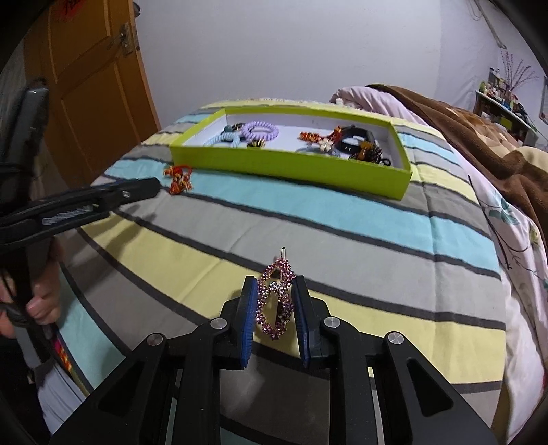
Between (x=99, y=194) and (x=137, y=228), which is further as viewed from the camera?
(x=137, y=228)

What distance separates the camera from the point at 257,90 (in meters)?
1.094

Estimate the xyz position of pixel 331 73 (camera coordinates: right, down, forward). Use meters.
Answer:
(0.369, -0.983, 1.023)

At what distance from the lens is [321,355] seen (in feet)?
0.206

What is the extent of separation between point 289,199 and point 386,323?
0.132 meters

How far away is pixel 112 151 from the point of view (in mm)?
919

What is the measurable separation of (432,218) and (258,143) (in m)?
0.213

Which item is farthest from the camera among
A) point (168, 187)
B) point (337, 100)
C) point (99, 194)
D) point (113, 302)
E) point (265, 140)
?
point (337, 100)

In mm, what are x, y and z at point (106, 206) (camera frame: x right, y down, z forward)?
(-106, -15, 103)

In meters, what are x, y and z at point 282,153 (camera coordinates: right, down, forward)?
(0.010, -0.072, 0.188)

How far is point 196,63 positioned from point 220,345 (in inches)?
54.90

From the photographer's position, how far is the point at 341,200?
0.610 ft

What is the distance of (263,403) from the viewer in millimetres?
86

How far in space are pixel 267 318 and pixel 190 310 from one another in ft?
0.173

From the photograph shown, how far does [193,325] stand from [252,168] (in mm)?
161

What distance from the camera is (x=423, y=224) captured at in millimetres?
158

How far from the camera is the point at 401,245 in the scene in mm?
147

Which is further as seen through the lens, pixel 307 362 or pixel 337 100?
pixel 337 100

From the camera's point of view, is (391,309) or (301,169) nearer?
(391,309)

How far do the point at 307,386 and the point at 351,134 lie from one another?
0.971 feet

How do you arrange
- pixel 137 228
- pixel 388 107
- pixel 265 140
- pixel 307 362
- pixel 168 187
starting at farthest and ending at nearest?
pixel 388 107
pixel 265 140
pixel 168 187
pixel 137 228
pixel 307 362

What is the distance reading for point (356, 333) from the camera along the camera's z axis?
67mm

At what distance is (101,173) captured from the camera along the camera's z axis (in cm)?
101.6
